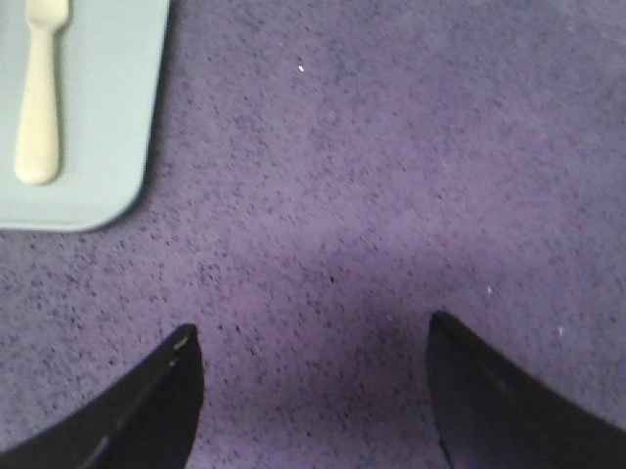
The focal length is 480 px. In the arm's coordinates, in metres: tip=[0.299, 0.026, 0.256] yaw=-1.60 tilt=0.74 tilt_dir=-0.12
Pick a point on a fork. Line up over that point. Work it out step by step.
Fork: pixel (41, 98)
Spot straight below the gripper: (298, 387)
Gap right in the picture ≈ -0.152 m
Gap up in the picture ≈ 0.165 m
Picture right, in the arm's axes = (cos(yaw), sin(yaw)) = (cos(-1.60), sin(-1.60)) = (-0.029, -1.000)
Picture up, in the arm's axes = (-sin(yaw), cos(yaw)) = (1.000, -0.029)
Move = gap right · picture right + gap up · picture up = -0.152 · (-0.029, -1.000) + 0.165 · (1.000, -0.029) = (0.169, 0.147) m
New position = tip + move = (0.299, 0.026) + (0.169, 0.147) = (0.468, 0.173) m
Length of the move = √(0.169² + 0.147²) = 0.224 m
Lined up to begin with (within 0.02 m)? 0.224 ≥ 0.02, so no
